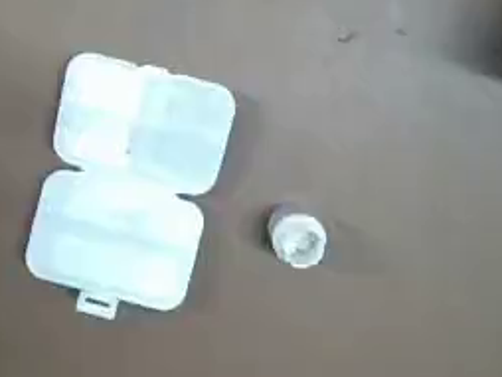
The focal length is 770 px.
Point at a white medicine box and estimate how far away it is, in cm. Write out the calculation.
Location: (143, 131)
Endpoints: (94, 315), (156, 68)
Size in the image = √((156 - 94)² + (315 - 68)²) = 255 px
Physical size ≈ 16.4 cm
Depth = focal length · physical size / size in the image = 770 · 16.4 / 255 = 49.5 cm
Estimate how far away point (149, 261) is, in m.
0.513
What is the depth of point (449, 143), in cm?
49.8
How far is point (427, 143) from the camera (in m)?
0.499
